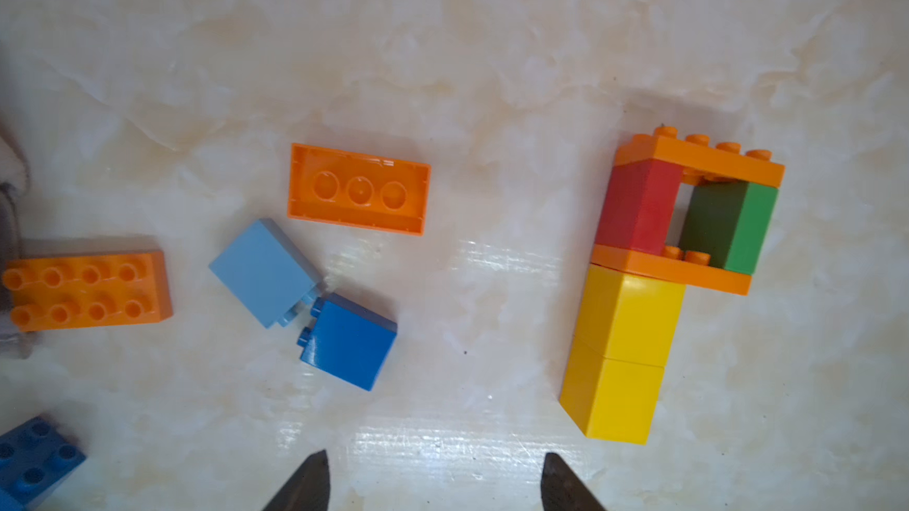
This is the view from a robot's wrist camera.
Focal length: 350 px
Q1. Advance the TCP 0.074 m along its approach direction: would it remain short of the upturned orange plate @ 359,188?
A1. yes

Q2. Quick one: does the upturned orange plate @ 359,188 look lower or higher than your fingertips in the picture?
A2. In the picture, the upturned orange plate @ 359,188 appears higher than the fingertips.

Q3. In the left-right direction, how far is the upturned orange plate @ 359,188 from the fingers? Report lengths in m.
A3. It's 0.04 m left.

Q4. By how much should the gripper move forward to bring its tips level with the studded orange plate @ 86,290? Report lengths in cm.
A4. 8 cm from the fingertips.

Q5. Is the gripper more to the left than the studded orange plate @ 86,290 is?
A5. no

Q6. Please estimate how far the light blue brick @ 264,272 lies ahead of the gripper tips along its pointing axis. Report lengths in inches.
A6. The light blue brick @ 264,272: 3 in.

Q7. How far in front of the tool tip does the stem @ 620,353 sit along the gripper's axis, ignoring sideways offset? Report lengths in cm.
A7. 7 cm more.

